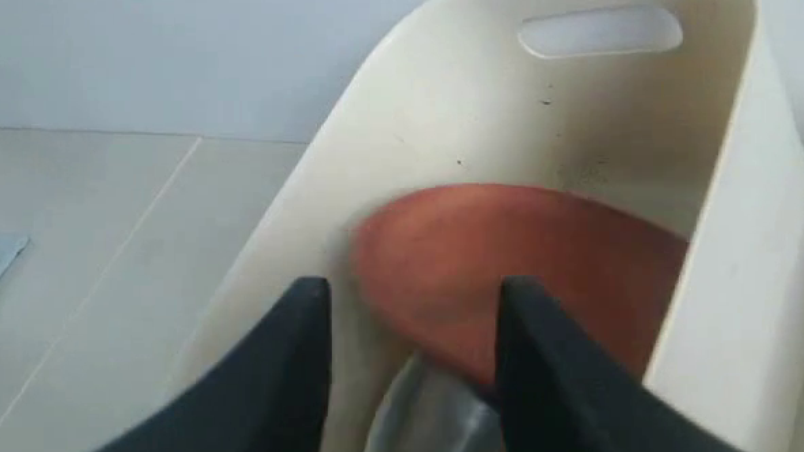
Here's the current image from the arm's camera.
(1) fingertips—the bin near (742, 249) distance?
Solution: 4.7 inches
(2) How far must I translate sideways so my jaws align with the blurred plate near (521, 263)?
Solution: 1.8 inches to the right
(3) how much further forward from the jaw tips to the blurred plate near (521, 263)
Solution: 5.3 inches
